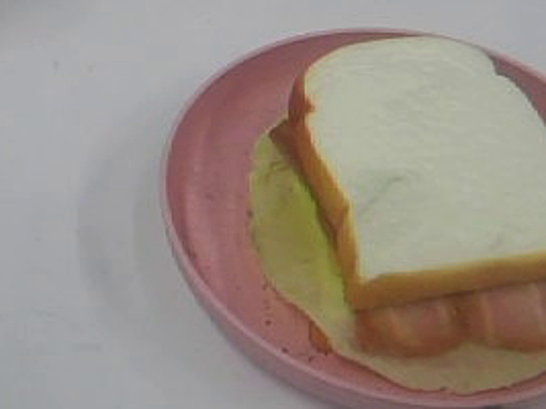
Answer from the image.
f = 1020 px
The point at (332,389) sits 0.38 m from the camera.
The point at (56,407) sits 0.39 m from the camera.
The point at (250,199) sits 0.45 m from the camera.
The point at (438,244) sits 0.40 m from the camera.
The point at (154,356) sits 0.41 m from the camera.
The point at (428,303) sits 0.41 m from the camera.
